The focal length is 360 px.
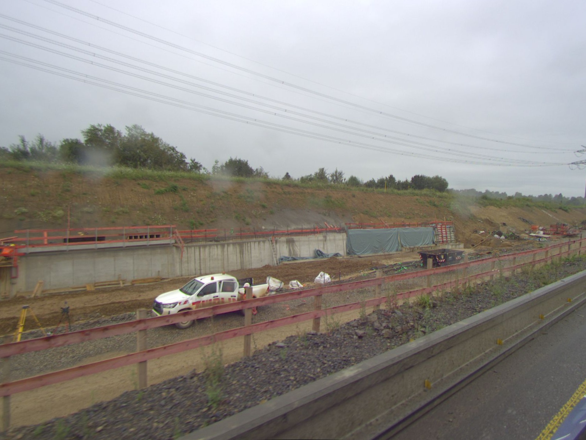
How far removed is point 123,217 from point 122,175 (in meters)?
6.63

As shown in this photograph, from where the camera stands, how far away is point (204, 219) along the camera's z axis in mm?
35367

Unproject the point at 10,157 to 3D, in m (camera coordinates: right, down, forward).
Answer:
(-26.16, -5.54, 34.41)

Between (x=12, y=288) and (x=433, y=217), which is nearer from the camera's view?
(x=12, y=288)

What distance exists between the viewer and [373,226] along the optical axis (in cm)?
4586

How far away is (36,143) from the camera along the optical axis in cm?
4195

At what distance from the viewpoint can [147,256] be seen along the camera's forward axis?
93.5ft

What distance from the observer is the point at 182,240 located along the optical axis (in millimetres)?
29598

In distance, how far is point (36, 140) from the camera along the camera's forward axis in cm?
4257

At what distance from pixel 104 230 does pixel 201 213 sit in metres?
9.05

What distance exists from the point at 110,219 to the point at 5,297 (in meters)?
9.02

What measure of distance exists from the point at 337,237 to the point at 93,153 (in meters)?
35.6

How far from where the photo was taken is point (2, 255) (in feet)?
74.0

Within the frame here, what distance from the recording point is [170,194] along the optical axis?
36.4 meters

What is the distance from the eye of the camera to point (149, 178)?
1477 inches

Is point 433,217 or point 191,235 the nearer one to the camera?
point 191,235

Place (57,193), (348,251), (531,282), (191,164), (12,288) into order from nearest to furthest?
(531,282), (12,288), (57,193), (348,251), (191,164)

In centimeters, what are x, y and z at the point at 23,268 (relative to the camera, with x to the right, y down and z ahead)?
(-1733, 302, 2397)

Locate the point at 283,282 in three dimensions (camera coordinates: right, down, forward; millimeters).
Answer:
(-599, 3968, 24100)

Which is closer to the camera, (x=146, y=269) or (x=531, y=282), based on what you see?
(x=531, y=282)

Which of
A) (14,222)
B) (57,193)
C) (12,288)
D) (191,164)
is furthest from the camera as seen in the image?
(191,164)

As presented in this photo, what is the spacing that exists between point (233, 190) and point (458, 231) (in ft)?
131

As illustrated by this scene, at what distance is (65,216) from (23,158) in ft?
55.4
